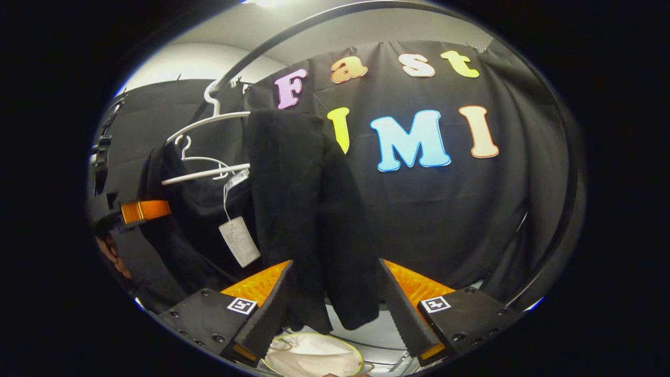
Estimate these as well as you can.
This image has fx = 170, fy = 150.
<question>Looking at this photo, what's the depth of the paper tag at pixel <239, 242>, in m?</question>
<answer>0.234</answer>
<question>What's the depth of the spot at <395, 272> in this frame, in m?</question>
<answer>0.113</answer>
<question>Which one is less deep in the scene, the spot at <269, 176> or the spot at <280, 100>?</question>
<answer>spot at <269, 176></answer>
